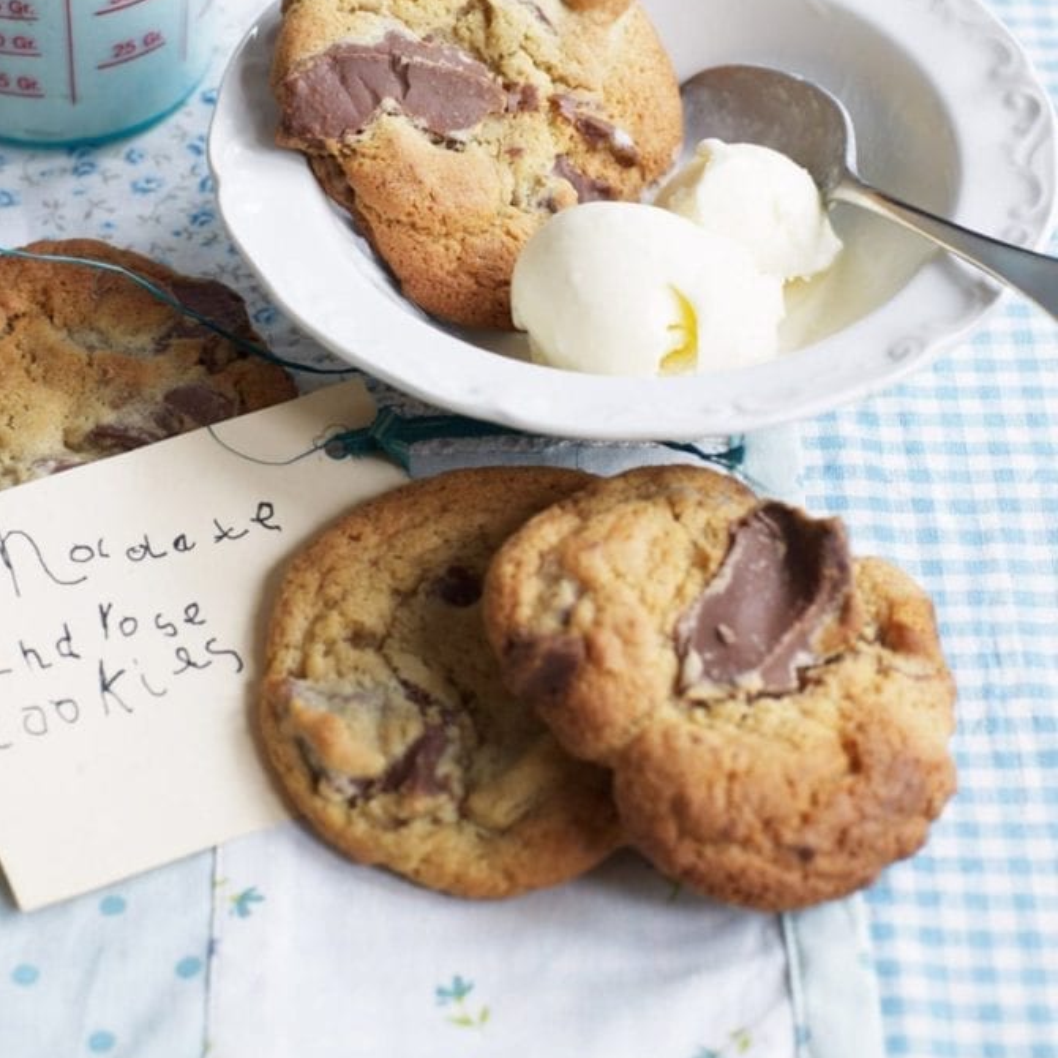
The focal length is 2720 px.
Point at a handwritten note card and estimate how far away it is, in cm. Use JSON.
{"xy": [119, 638], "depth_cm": 51.3}
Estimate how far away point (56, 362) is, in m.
0.554
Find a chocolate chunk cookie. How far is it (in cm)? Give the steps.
Location: (730, 681)
Edges: (536, 518), (921, 842)
Span in pixels = √((921 - 536)² + (842 - 518)²) = 503 px
Actual span ≈ 8.8 cm
Distance = focal length · actual span / span in pixels = 2720 · 8.8 / 503 = 47.6 cm
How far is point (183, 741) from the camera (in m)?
0.501
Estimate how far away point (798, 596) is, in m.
0.487
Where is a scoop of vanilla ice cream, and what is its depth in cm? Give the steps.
Location: (641, 294)
Edges: (512, 278), (780, 313)
Span in pixels = √((780 - 512)² + (313 - 278)²) = 270 px
Actual span ≈ 5.2 cm
Distance = focal length · actual span / span in pixels = 2720 · 5.2 / 270 = 52.4 cm
